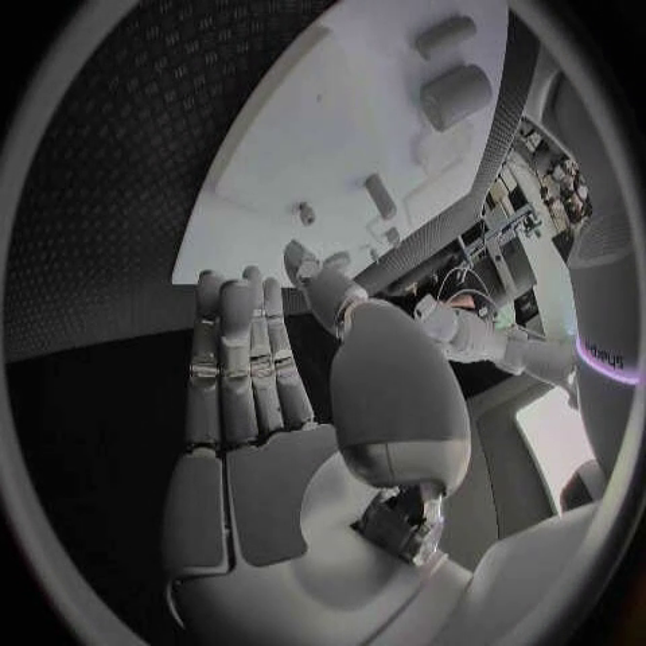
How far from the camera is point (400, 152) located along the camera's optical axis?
0.14 meters

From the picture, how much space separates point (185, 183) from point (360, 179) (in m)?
0.16

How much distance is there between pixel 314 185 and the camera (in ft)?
0.46

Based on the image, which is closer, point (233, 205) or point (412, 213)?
point (233, 205)

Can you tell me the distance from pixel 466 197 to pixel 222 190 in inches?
19.14

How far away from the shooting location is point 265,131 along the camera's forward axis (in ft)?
0.27

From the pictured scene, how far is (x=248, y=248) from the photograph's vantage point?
7.18 inches

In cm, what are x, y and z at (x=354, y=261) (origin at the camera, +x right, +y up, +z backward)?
(7.7, 10.0, -36.6)

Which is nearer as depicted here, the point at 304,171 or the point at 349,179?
the point at 304,171

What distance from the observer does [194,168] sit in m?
0.09

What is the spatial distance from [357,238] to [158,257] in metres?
0.27

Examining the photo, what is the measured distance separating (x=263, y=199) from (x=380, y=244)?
0.27 m

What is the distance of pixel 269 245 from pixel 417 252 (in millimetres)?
547

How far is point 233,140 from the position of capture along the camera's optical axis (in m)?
0.08

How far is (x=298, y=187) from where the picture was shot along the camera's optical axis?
13.5 centimetres

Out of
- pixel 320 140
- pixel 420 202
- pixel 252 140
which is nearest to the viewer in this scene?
pixel 252 140

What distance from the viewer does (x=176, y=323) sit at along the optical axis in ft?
0.78

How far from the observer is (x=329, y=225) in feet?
0.70

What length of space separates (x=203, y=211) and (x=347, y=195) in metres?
0.14

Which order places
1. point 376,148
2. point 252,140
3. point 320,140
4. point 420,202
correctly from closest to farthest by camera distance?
point 252,140 < point 320,140 < point 376,148 < point 420,202

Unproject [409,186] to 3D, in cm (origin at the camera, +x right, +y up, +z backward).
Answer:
(12.6, 14.8, -20.1)

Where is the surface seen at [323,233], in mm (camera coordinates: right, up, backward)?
(8, 92, -225)

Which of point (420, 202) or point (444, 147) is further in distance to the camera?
point (420, 202)
